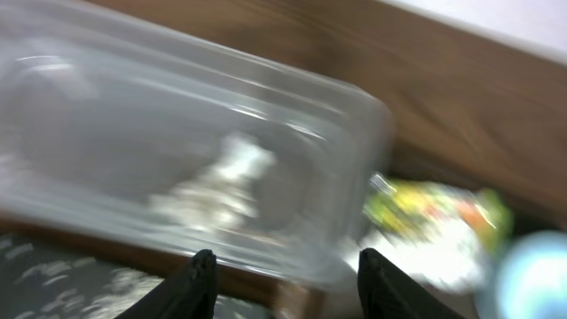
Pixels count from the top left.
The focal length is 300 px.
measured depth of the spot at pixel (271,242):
27.6 cm.
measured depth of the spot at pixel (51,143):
26.8 cm.
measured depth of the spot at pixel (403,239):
27.4 cm.
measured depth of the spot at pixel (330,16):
32.9 cm.
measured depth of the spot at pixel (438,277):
26.6 cm.
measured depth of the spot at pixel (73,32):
28.6 cm.
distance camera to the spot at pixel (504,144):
32.8 cm.
